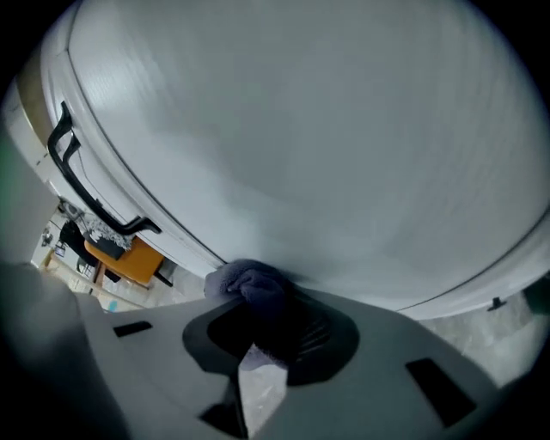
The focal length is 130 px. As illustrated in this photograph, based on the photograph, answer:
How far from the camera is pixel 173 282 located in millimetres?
642

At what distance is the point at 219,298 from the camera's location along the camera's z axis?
81mm

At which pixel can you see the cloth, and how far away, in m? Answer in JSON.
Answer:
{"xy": [253, 285], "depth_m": 0.088}

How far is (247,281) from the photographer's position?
3.64 inches

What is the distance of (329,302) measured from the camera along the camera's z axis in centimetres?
7.4

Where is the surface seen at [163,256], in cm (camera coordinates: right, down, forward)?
(-63.1, 19.6, 59.2)

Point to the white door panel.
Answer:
[301, 147]

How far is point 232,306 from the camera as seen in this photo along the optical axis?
0.235 ft

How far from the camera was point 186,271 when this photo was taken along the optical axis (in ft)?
2.198

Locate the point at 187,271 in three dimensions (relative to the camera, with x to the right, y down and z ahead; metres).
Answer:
(-0.525, 0.297, 0.670)

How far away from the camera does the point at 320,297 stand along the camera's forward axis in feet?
0.269

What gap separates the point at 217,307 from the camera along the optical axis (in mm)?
68

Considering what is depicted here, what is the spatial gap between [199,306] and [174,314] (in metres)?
0.017
